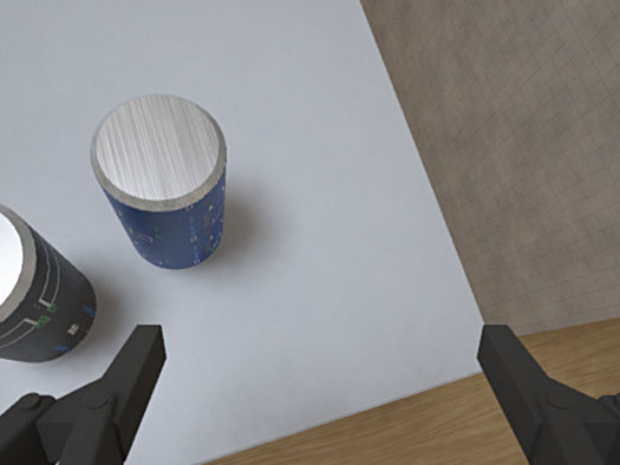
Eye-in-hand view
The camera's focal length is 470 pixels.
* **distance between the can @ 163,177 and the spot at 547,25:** 0.60 m
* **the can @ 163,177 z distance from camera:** 0.22 m
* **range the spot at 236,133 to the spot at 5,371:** 0.23 m
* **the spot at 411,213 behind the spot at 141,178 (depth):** 0.16 m
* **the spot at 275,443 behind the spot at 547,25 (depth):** 0.30 m
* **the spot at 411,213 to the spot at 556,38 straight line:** 0.40 m
